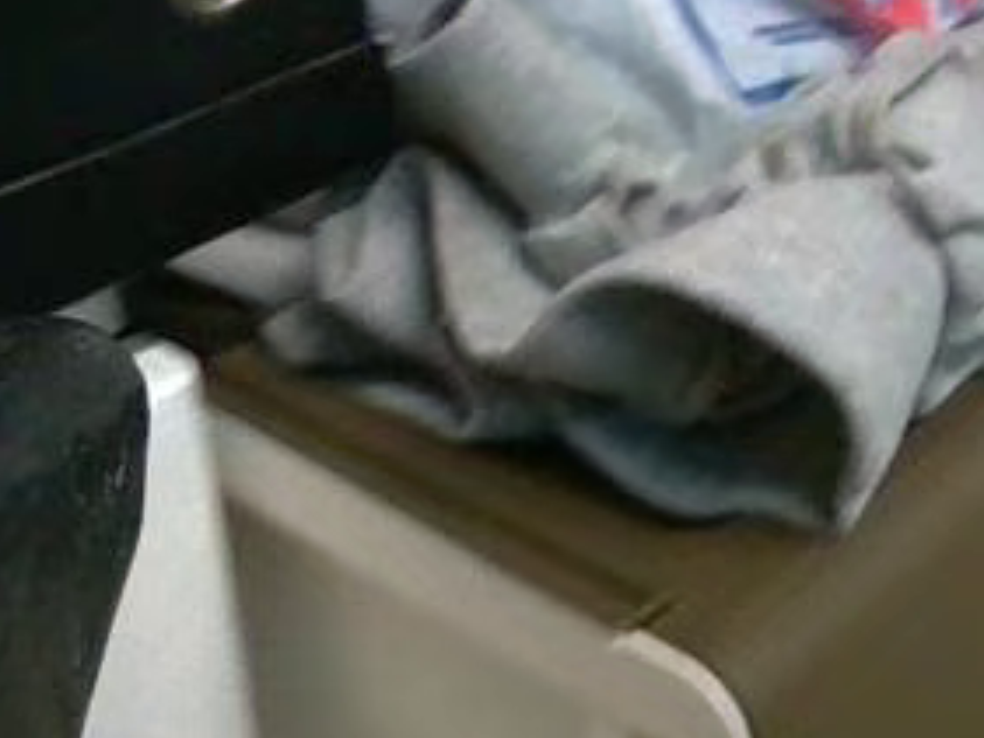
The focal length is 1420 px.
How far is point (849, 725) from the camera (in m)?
0.286
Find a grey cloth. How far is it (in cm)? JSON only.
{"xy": [730, 309], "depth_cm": 27.2}
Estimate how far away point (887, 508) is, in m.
0.304
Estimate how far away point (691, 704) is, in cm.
27.5
